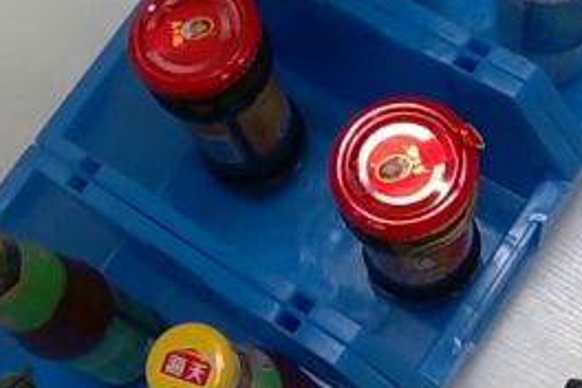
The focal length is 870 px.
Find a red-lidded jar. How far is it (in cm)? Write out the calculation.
Location: (404, 168)
Edge pixels: (335, 196), (474, 199)
Apparent size = √((474 − 335)² + (199 − 196)²) = 139 px
Real size ≈ 6.0 cm
Distance = focal length × real size / apparent size = 870 × 6.0 / 139 = 37.6 cm
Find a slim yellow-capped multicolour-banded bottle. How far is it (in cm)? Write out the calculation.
Location: (47, 296)
Edge pixels: (14, 336), (53, 252)
Apparent size = √((53 − 14)² + (336 − 252)²) = 93 px
Real size ≈ 4.3 cm
Distance = focal length × real size / apparent size = 870 × 4.3 / 93 = 40.2 cm
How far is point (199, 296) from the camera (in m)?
0.505
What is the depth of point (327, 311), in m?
0.396
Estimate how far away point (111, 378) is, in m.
0.483
